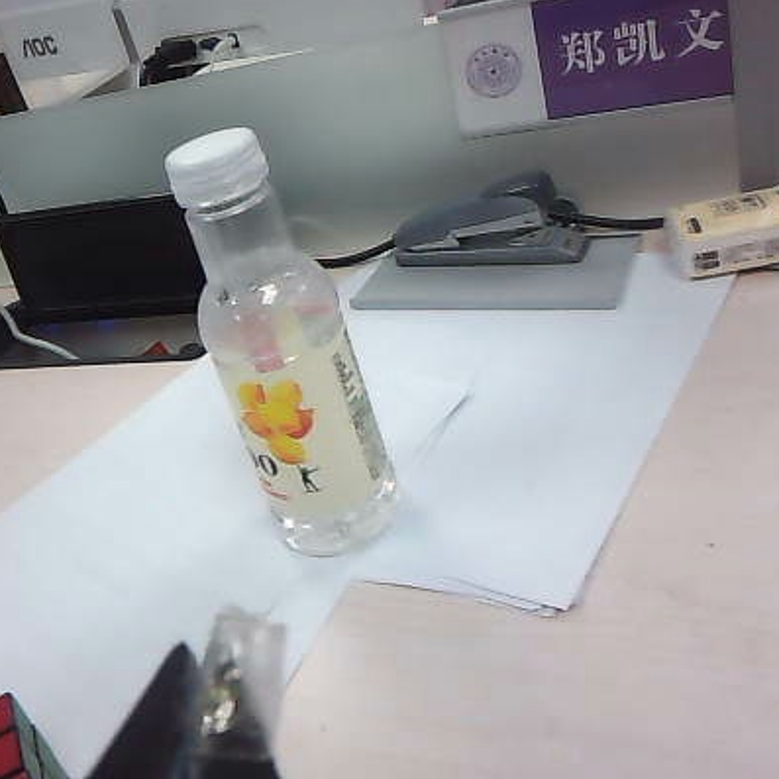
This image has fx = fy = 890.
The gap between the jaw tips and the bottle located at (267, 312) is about 28.0 cm.
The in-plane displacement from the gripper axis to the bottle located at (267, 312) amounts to 0.3 cm to the left and 11.7 cm down.
